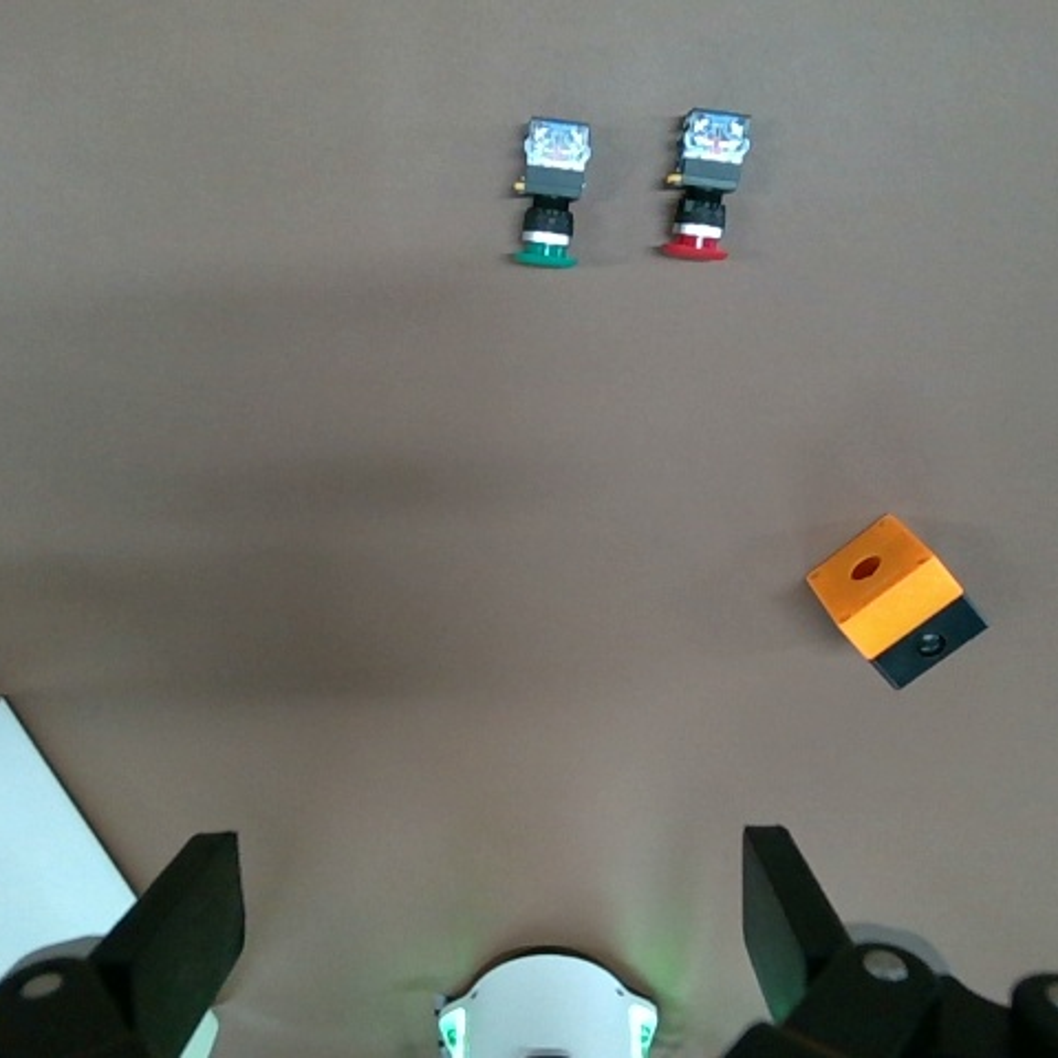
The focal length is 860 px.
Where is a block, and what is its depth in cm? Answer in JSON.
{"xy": [884, 585], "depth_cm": 52.7}
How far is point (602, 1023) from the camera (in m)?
0.69
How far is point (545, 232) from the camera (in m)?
0.48
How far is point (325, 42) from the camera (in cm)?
47.1
